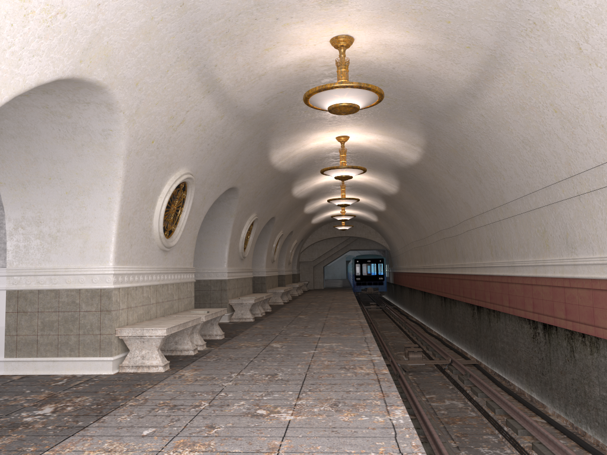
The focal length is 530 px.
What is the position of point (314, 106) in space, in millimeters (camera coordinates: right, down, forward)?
(141, -1560, 6766)

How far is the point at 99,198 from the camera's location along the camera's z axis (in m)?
6.06

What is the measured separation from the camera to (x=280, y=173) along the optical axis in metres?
12.8

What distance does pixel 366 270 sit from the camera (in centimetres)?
3405

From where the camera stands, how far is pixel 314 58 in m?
7.06

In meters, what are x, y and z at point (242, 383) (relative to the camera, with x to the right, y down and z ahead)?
(-0.62, 1.58, 5.33)

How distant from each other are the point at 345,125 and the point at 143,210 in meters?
5.04

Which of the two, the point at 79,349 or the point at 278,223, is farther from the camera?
the point at 278,223

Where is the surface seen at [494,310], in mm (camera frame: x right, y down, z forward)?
(3867, 1673, 10634)

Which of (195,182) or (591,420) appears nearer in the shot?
(591,420)

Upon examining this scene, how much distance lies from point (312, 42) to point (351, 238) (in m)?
25.8

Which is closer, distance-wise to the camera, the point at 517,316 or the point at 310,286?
the point at 517,316

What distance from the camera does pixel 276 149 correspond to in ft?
35.3

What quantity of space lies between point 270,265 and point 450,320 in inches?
274

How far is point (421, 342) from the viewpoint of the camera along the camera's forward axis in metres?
15.0

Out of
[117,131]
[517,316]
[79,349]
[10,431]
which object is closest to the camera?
[10,431]

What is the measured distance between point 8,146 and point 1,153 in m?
0.16

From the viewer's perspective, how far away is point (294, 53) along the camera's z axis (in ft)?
22.2

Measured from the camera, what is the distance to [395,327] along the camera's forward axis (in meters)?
20.6

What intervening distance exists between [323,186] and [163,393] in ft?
42.6

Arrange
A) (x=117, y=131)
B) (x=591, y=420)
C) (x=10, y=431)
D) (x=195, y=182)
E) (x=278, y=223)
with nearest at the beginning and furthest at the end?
1. (x=10, y=431)
2. (x=117, y=131)
3. (x=591, y=420)
4. (x=195, y=182)
5. (x=278, y=223)

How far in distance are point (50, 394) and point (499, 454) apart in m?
5.13

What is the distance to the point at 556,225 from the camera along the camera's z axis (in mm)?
7051
